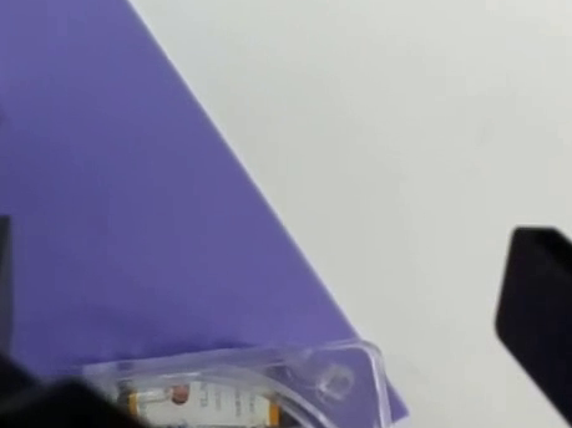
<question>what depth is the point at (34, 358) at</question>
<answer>38.2 cm</answer>
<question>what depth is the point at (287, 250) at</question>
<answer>36.7 cm</answer>
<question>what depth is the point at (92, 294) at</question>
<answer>37.4 cm</answer>
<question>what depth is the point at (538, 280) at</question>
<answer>16.0 cm</answer>
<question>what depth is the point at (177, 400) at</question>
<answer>35.5 cm</answer>
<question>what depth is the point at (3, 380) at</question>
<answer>10.3 cm</answer>
